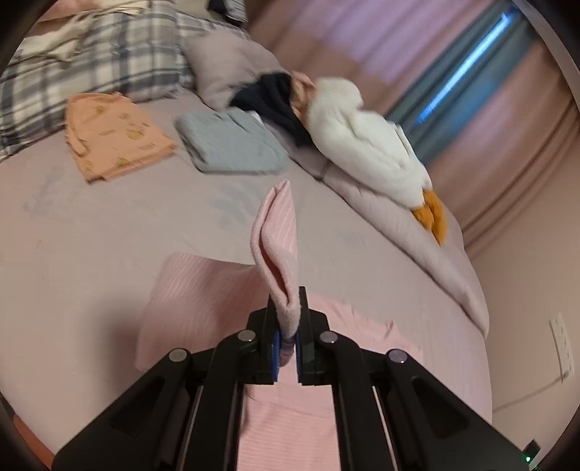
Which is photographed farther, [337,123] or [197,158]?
[337,123]

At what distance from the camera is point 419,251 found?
61.6 cm

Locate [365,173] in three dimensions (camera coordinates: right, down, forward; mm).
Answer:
(195, -166, 540)

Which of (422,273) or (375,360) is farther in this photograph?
(422,273)

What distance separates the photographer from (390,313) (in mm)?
417

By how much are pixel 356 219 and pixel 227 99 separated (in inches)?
19.59

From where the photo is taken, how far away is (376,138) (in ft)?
1.633

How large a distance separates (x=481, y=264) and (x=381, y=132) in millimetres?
1542

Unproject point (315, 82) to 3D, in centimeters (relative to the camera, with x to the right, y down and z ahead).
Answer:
(6.9, -43.0, 50.4)

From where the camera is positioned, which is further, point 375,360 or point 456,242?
point 456,242

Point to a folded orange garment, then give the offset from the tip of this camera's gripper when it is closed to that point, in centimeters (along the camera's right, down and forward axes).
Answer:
(116,141), offset (-29.3, -19.5, 13.1)

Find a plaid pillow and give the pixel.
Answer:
(91, 62)

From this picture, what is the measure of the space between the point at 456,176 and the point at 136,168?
5.230ft

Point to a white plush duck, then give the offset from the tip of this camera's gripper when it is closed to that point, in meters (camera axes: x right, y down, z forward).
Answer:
(366, 145), offset (0.187, -0.262, 0.364)

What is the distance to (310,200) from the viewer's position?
51.6 centimetres

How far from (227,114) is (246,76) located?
0.246m

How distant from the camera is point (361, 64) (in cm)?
94.1

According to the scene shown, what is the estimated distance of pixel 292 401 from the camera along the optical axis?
0.209 metres

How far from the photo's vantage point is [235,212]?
360 millimetres

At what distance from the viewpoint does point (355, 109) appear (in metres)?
0.480
